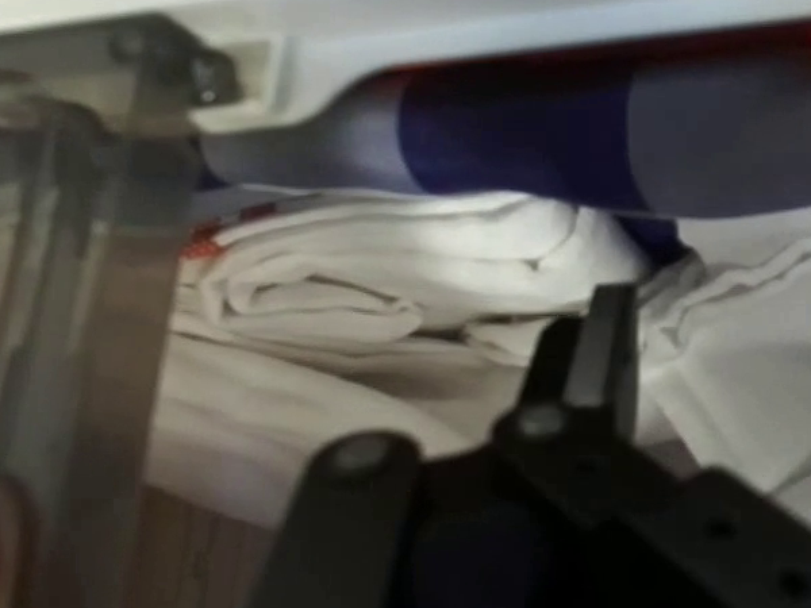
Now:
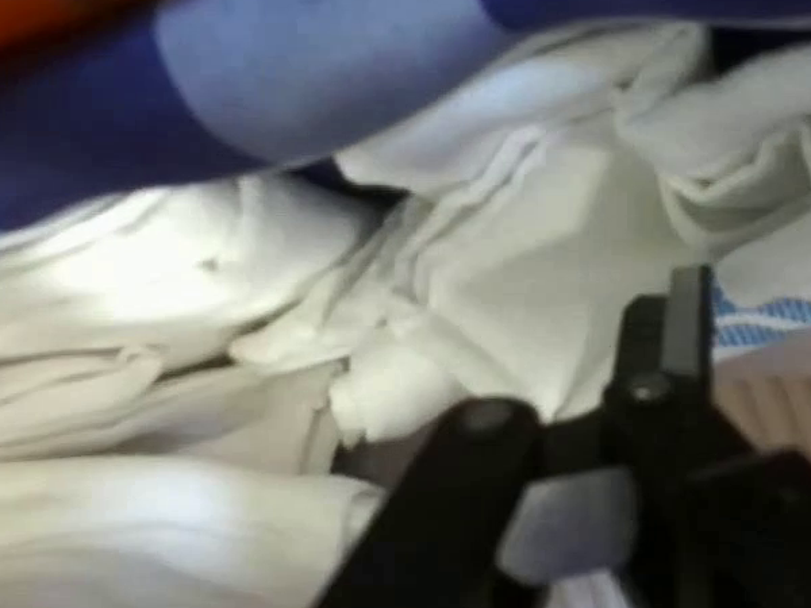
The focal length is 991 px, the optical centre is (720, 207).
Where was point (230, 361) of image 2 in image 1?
[461, 338]
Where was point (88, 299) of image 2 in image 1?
[424, 256]
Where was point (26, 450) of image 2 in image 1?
[295, 354]
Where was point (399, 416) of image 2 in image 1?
hidden
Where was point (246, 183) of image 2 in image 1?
[584, 211]
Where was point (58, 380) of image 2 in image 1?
[349, 308]
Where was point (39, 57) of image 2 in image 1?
[527, 80]
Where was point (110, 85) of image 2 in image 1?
[575, 119]
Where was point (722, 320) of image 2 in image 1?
out of view
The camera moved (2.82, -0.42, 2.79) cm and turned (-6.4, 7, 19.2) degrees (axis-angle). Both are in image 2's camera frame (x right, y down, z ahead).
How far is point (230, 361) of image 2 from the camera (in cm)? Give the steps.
Same point in image 1: (461, 338)
Lens distortion: small
Corrected for the turn = (461, 338) rotated by (6.4, -7, -19.2) degrees = (375, 331)
Parallax in x = 375 - 230 = 145 px
Pixels from centre = 375 - 720 = -345 px
Depth = (focal length · move right - pixels from centre · move ahead) / parallax = (991 · 2.82 - (-345) · 2.79) / 145 = (2794.62 - (-962.55)) / 145 = 3757.17 / 145 = 25.9 cm
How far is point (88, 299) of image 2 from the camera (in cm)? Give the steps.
Same point in image 1: (424, 256)
Lens distortion: small
Corrected for the turn = (424, 256) rotated by (6.4, -7, -19.2) degrees = (306, 266)
Parallax in x = 306 - 88 = 218 px
Pixels from centre = 306 - 720 = -414 px
Depth = (focal length · move right - pixels from centre · move ahead) / parallax = (991 · 2.82 - (-414) · 2.79) / 218 = (2794.62 - (-1155.06)) / 218 = 3949.68 / 218 = 18.1 cm
